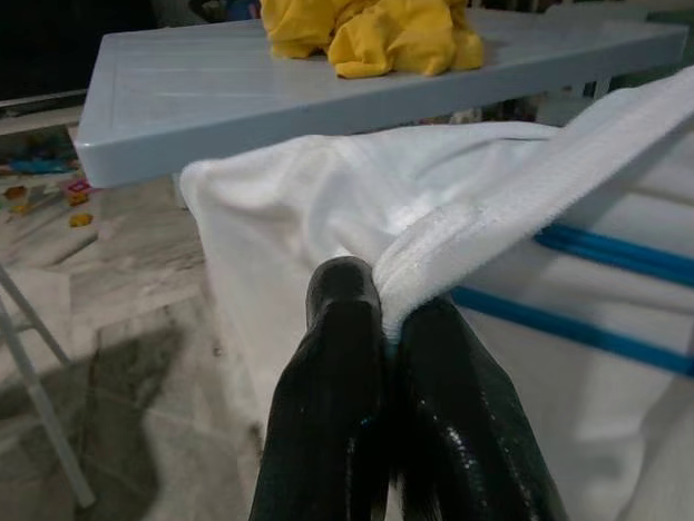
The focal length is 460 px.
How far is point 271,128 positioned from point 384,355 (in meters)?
0.430

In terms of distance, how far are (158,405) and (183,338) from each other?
0.674 feet

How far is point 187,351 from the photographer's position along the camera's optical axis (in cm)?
114.3

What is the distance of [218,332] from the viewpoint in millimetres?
1194

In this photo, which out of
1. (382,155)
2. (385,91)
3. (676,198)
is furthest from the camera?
(385,91)

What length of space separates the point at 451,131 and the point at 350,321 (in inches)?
3.51

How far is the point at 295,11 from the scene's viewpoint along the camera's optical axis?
58.4cm

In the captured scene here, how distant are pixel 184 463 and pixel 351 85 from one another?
2.598ft

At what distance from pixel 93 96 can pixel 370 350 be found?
1.955 feet

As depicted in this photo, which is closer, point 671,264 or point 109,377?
point 671,264

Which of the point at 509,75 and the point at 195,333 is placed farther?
the point at 195,333

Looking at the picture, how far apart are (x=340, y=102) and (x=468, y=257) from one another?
1.437 ft

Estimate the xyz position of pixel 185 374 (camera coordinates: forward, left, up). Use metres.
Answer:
(1.079, 0.385, -0.273)

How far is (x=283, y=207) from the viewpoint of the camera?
14.2 cm

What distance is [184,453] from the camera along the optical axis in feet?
3.007

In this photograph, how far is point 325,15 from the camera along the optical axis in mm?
596

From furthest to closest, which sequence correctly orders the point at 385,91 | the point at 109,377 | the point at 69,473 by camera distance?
the point at 109,377, the point at 69,473, the point at 385,91

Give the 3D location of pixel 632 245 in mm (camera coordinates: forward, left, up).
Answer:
(114, -73, 4)

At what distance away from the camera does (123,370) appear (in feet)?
3.606

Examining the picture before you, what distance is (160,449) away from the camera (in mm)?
927

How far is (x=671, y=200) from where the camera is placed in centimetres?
10.8

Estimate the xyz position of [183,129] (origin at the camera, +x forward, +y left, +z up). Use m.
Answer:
(0.432, 0.157, 0.125)

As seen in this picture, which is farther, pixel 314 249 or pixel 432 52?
pixel 432 52
